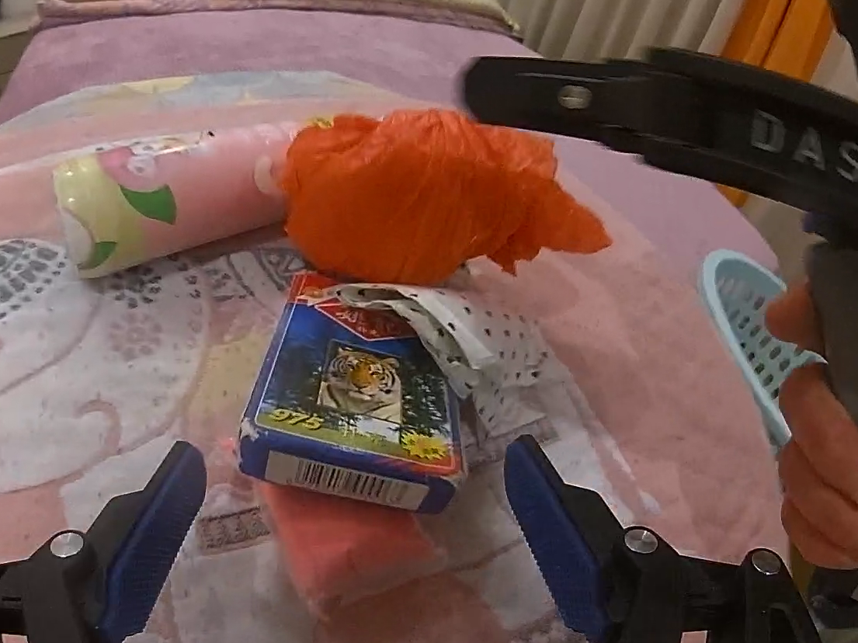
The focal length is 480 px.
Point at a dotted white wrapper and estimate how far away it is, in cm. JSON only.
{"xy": [465, 338], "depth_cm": 14.2}
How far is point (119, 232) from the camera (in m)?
0.157
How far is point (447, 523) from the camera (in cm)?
15.1
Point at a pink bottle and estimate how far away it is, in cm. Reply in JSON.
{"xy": [154, 206], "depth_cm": 16.2}
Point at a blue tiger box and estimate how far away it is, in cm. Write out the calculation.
Location: (349, 415)
Edges: (261, 367), (462, 440)
Span in pixels = √((462 − 261)² + (440 − 367)²) = 214 px
True span ≈ 5.9 cm
Distance from the camera = focal length × true span ÷ span in pixels = 480 × 5.9 ÷ 214 = 13.2 cm
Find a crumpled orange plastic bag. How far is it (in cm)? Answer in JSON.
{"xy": [418, 198], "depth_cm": 15.5}
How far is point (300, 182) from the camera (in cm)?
16.1
